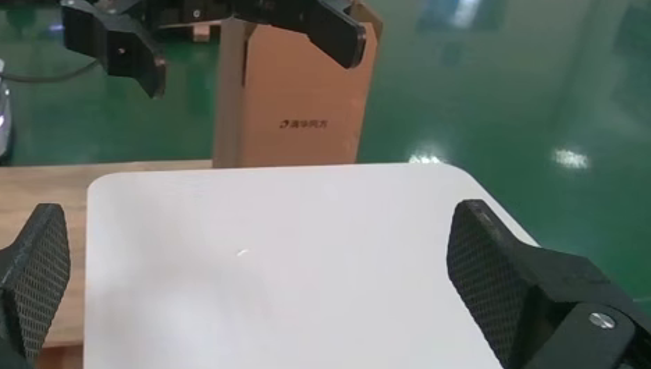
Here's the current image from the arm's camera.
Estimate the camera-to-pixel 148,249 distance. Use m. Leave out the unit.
0.72
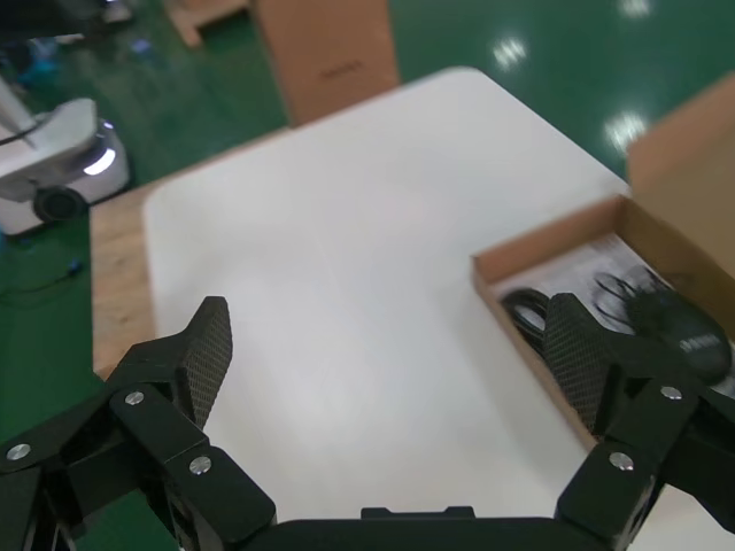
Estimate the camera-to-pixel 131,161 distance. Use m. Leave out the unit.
2.36
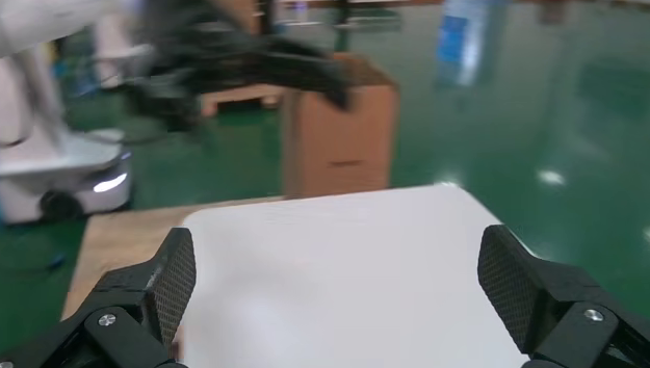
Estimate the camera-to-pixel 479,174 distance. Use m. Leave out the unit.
2.50
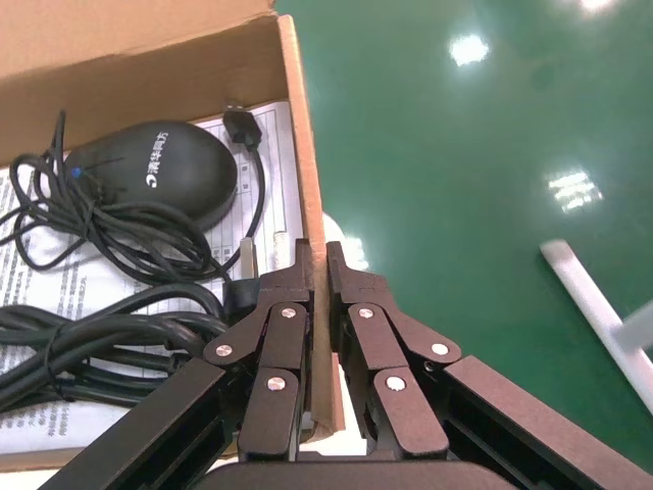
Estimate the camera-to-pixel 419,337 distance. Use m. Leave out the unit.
0.11
